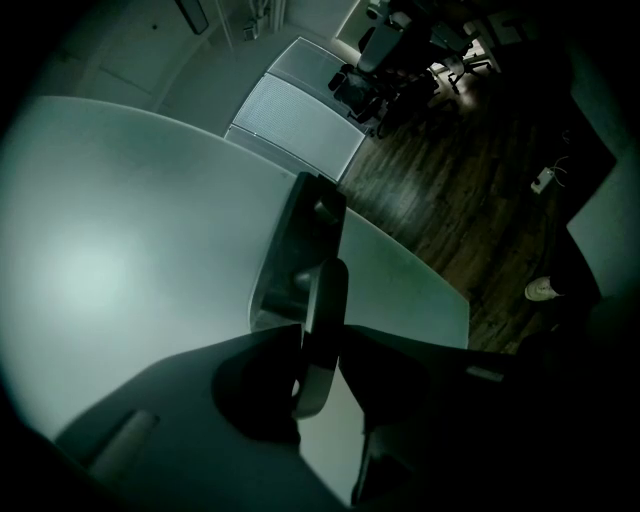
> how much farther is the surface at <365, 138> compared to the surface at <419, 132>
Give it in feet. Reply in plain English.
3.8 feet behind.
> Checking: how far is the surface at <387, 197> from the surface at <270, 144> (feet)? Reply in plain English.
Straight line: 7.1 feet.
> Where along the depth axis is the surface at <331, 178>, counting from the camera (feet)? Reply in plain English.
Around 9.1 feet.
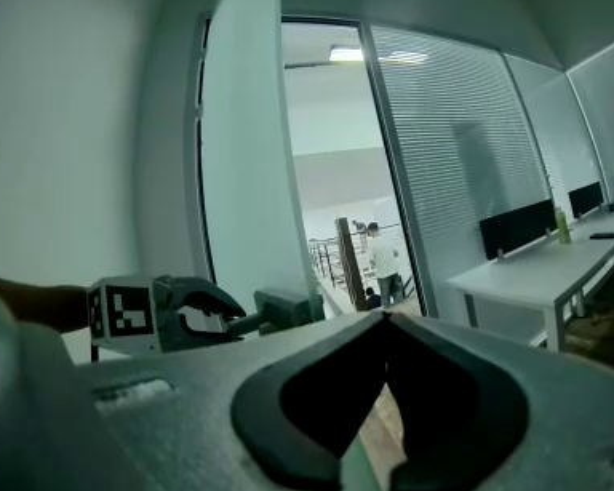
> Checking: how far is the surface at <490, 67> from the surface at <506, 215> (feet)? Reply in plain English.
Straight line: 3.9 feet.
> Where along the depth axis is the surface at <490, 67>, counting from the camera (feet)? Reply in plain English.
Around 3.6 feet.
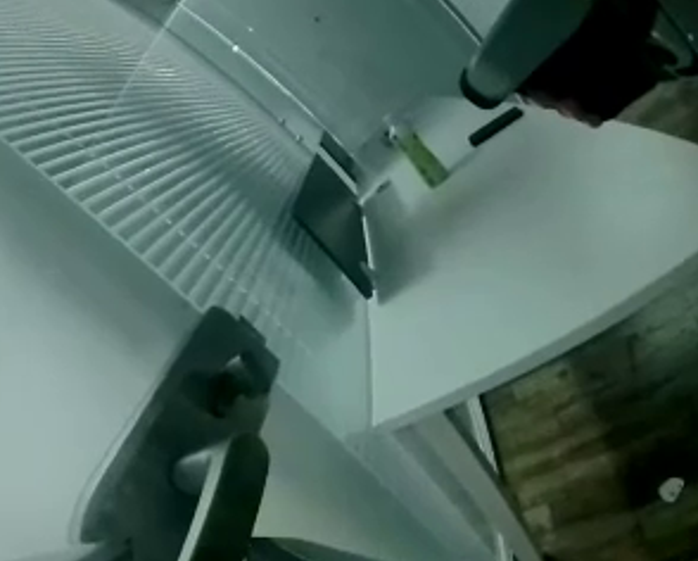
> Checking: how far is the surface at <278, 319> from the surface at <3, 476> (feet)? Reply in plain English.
Straight line: 1.3 feet.
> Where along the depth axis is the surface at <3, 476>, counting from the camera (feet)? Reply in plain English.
Around 0.4 feet.
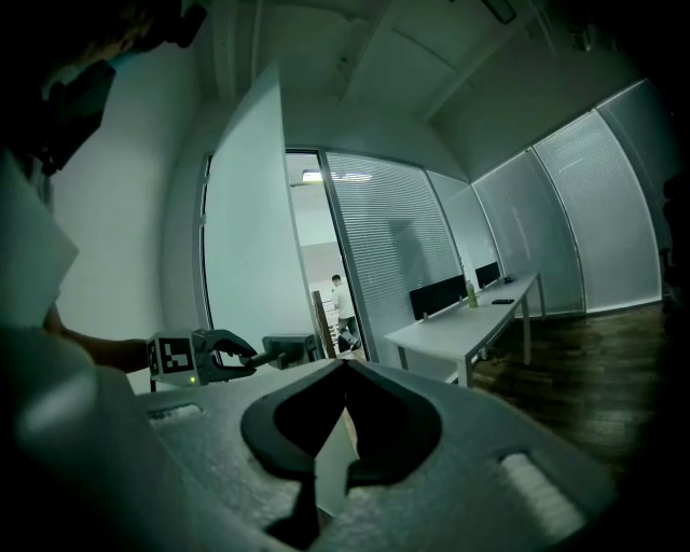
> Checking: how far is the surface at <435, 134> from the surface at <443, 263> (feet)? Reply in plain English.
Straight line: 7.8 feet.
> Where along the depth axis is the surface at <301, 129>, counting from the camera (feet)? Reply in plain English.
Around 3.8 feet.
